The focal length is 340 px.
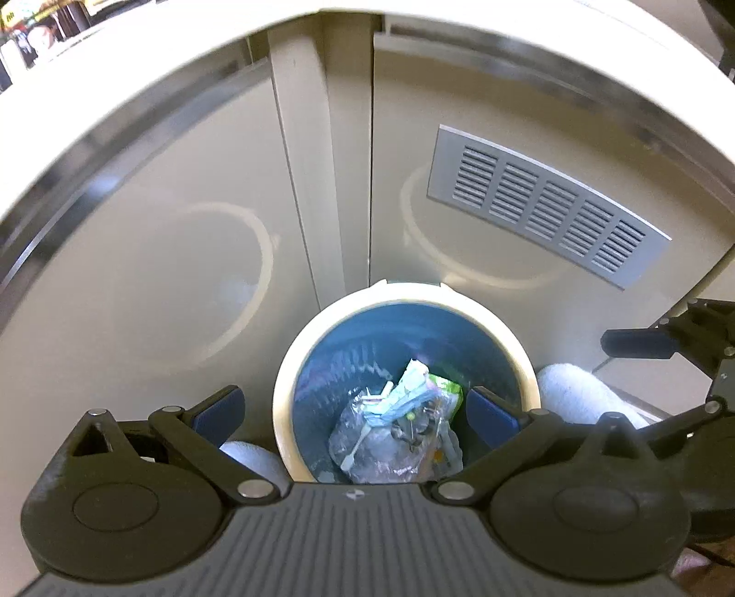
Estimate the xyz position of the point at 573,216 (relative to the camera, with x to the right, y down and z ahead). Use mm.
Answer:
(184, -79, 249)

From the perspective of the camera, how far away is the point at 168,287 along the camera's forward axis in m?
0.208

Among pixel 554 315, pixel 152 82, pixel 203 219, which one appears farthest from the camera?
pixel 554 315

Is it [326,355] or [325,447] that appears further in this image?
[325,447]

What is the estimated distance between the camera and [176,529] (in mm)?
43

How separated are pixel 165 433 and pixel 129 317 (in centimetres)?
14.5

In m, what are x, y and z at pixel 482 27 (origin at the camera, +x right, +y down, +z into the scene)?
(0.075, -0.175, 0.150)

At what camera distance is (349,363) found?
1.633ft

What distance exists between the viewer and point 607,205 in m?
0.219

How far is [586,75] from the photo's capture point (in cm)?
14.8

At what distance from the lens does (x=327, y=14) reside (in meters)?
0.200

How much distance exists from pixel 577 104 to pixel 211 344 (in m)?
0.349

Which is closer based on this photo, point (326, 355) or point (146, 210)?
point (146, 210)

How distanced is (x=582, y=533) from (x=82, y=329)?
225 mm

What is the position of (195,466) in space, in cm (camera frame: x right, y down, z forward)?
(-3.8, 3.6, 6.5)

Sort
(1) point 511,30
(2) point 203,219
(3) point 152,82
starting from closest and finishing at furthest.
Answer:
(3) point 152,82 < (1) point 511,30 < (2) point 203,219

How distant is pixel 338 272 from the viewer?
49.6 centimetres

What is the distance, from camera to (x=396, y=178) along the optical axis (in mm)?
323

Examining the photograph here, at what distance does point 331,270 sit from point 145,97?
1.170 ft

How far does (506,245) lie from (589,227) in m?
0.092

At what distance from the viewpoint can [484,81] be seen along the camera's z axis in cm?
19.9

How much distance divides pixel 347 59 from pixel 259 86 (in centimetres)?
8.9

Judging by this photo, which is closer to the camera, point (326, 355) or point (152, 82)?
point (152, 82)
